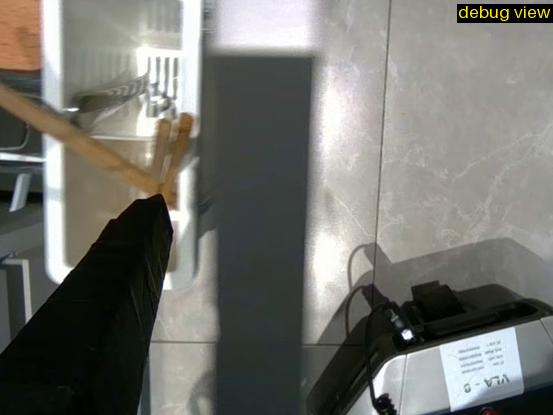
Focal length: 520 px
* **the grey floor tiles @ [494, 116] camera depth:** 0.822 metres
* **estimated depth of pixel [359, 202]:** 0.849 metres
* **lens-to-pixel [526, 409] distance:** 0.633 metres
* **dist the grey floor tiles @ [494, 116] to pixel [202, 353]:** 0.630 metres
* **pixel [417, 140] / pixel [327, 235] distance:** 0.214 metres
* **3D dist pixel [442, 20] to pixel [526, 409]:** 0.586 metres
